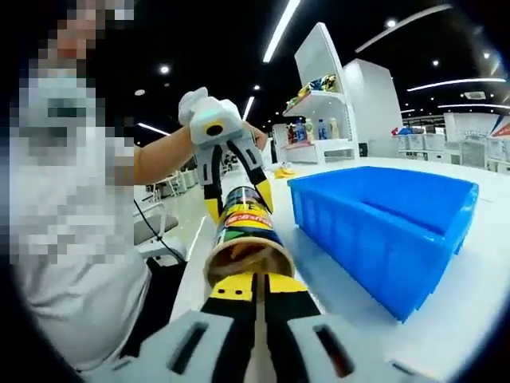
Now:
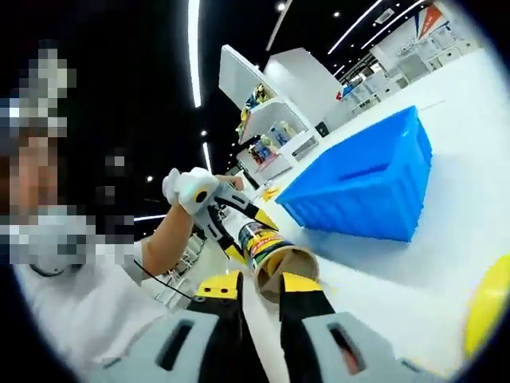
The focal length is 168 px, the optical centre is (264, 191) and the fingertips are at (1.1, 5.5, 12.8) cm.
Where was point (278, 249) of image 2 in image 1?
[258, 238]
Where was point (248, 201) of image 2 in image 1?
[260, 164]
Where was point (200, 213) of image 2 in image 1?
[204, 147]
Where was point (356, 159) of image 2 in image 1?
[390, 193]
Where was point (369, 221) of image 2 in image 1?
[376, 268]
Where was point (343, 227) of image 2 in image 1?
[342, 255]
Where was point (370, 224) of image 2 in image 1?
[374, 272]
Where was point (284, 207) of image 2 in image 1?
[291, 193]
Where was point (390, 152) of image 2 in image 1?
[432, 211]
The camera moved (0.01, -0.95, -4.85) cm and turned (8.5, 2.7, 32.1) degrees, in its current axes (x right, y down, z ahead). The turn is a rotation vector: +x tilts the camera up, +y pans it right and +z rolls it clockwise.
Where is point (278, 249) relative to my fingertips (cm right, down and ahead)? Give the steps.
Match in image 1: (258, 238)
Lens distortion: too large to triangulate
Estimated depth ≈ 15.5 cm
Right of the camera ≈ 1.4 cm
Down from the camera ≈ 5.5 cm
From the fingertips = (right, down, depth) - fingertips = (1.4, 5.5, 15.5) - (1.1, 5.5, 12.8) = (0.3, 0.0, 2.7) cm
Between the fingers? no
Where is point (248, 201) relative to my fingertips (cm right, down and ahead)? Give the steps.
Match in image 1: (260, 164)
Lens distortion: small
With the camera's turn undone = (260, 164) rotated by (-8.5, -2.7, -32.1) degrees = (246, 196)
Parallax in y = 196 - 201 = -5 px, too small to triangulate
Estimated depth ≈ 29.7 cm
Right of the camera = (x - centre x) · depth / focal length = (248 - 264) · 29.7 / 168 = -2.8 cm
Down from the camera = (y - centre y) · depth / focal length = (201 - 191) · 29.7 / 168 = 1.8 cm
From the fingertips = (right, down, depth) - fingertips = (-2.8, 1.8, 29.7) - (1.1, 5.5, 12.8) = (-3.9, -3.7, 16.9) cm
Between the fingers? no
